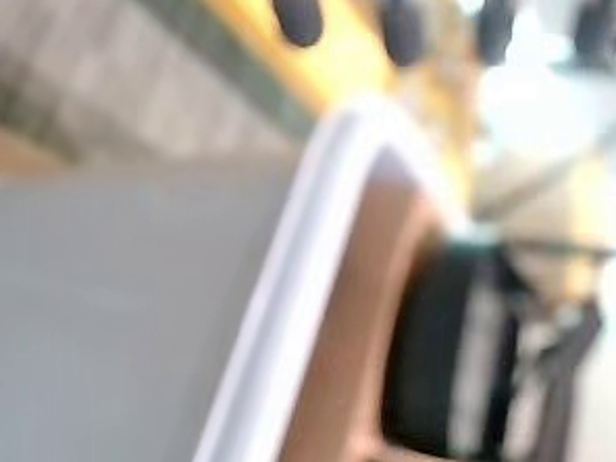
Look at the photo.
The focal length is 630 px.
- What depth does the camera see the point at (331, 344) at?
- 33.0 cm
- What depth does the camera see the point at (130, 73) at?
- 79.8 cm
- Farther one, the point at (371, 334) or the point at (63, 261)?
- The point at (63, 261)
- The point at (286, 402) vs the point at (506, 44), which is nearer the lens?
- The point at (506, 44)
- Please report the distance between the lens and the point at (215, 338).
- 32.4 cm
